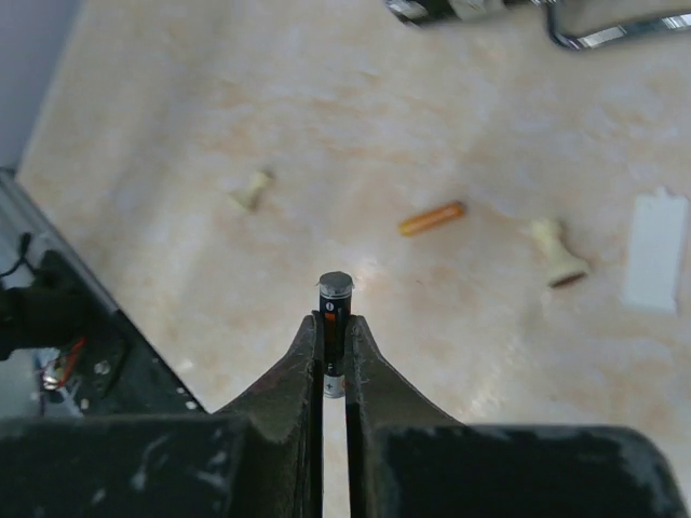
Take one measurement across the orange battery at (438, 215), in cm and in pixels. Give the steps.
True size ≈ 4.5 cm
Edges: (399, 230), (464, 206)
Size in the image = sqrt((464 - 399)^2 + (230 - 206)^2) = 69 px
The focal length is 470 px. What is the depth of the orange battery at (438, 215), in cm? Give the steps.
Distance = focal length * true size / size in the image = 470 * 4.5 / 69 = 30.7 cm
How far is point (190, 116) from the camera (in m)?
0.451
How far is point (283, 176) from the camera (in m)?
0.382
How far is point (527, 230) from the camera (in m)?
0.280
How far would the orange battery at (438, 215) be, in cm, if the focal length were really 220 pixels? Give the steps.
Distance = focal length * true size / size in the image = 220 * 4.5 / 69 = 14.3 cm
